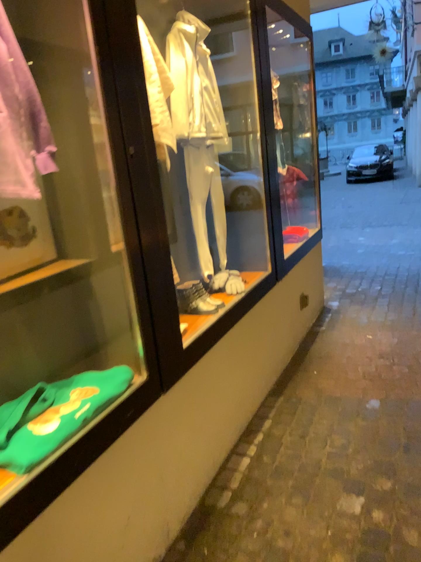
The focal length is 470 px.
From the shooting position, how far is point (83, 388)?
137 cm

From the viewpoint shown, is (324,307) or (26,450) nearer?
(26,450)

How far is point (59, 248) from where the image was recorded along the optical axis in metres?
1.51

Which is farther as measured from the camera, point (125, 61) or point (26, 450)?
point (125, 61)

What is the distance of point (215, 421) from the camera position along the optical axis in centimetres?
204

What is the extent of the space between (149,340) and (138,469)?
0.40 m

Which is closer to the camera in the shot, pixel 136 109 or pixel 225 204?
pixel 136 109

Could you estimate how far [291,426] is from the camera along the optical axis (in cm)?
230

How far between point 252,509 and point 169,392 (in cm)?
57

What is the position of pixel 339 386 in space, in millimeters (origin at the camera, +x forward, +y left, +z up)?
(2641, -735, -629)

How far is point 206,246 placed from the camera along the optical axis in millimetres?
2473

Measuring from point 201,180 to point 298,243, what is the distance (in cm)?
105

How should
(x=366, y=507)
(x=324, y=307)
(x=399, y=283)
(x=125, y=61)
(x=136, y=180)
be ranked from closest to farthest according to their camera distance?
1. (x=125, y=61)
2. (x=136, y=180)
3. (x=366, y=507)
4. (x=324, y=307)
5. (x=399, y=283)

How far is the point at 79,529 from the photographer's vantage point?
1.24m

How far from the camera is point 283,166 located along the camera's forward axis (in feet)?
12.3

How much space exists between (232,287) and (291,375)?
0.87 metres

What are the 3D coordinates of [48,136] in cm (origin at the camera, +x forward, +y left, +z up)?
(136, 47, 40)

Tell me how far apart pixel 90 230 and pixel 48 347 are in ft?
1.31

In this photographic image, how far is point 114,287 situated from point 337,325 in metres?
2.48

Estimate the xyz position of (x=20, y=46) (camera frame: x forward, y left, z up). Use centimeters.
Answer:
(136, 55, 66)

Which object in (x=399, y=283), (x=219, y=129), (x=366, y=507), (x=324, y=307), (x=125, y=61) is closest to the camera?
(x=125, y=61)

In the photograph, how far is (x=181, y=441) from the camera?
69.6 inches

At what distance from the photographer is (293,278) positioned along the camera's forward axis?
10.3 ft
